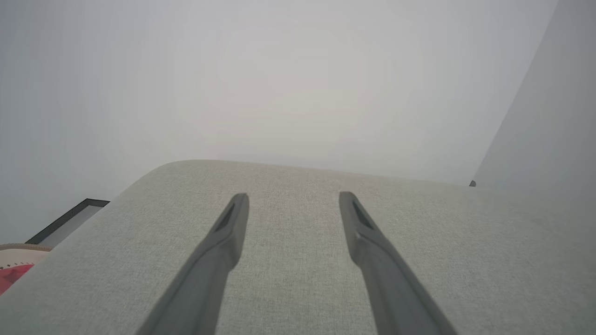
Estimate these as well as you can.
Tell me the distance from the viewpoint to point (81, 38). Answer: around 61.9 centimeters
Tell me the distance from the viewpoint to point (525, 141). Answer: around 59.7 centimeters
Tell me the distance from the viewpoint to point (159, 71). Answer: around 65.0 centimeters
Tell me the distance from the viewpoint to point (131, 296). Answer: around 21.9 centimeters
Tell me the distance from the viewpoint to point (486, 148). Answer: around 69.2 centimeters
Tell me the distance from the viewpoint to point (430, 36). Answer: around 56.8 centimeters
